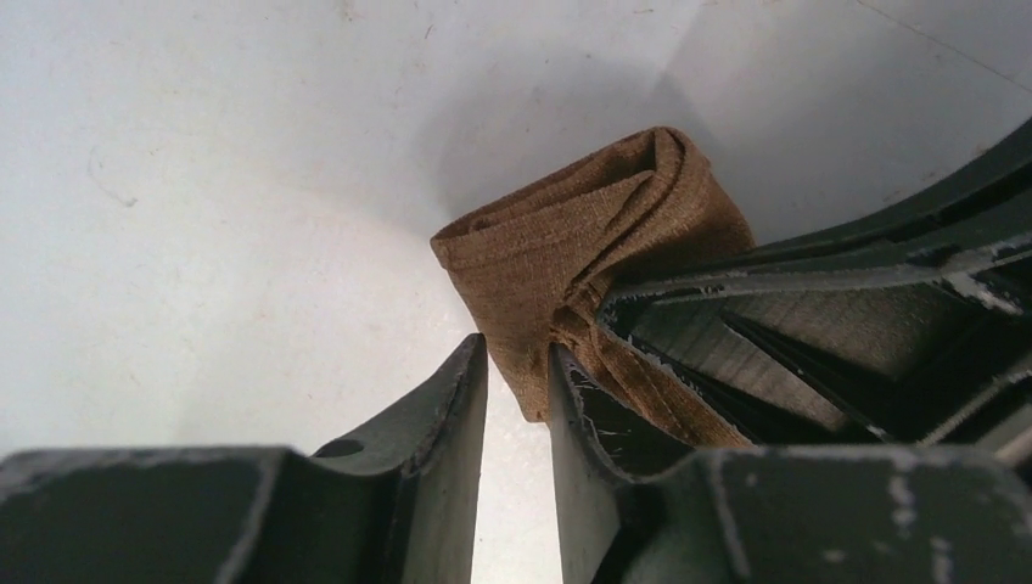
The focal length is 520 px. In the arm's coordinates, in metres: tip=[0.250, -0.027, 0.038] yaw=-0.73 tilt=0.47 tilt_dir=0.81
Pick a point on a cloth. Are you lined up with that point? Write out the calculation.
Cloth: pixel (632, 213)
Where the gripper would land: (513, 348)
Offset right in the picture ≈ 0.031 m
Offset up in the picture ≈ 0.040 m
Picture right, in the arm's axes = (cos(yaw), sin(yaw)) = (cos(-0.73), sin(-0.73)) = (0.745, -0.667)
Picture up, in the arm's axes = (-sin(yaw), cos(yaw)) = (0.667, 0.745)
Move = offset right · picture right + offset up · picture up = 0.031 · (0.745, -0.667) + 0.040 · (0.667, 0.745) = (0.050, 0.009) m
Goal = tip + move = (0.250, -0.027) + (0.050, 0.009) = (0.300, -0.018) m
Length of the move = √(0.050² + 0.009²) = 0.051 m
Lined up (within 0.02 m)? 0.051 ≥ 0.02, so no
